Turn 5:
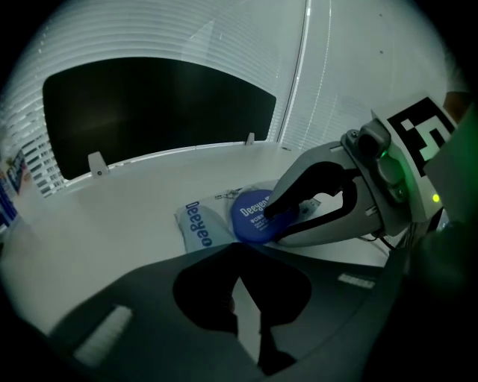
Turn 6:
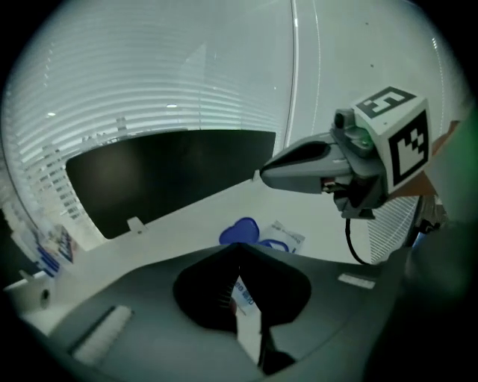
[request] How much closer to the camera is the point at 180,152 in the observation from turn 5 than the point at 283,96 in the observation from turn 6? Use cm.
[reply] 22.9 cm
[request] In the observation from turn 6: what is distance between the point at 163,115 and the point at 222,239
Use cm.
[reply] ~34.3 cm
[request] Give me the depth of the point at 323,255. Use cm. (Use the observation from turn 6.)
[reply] ~22.7 cm
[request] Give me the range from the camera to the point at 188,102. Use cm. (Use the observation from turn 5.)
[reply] ~23.5 cm
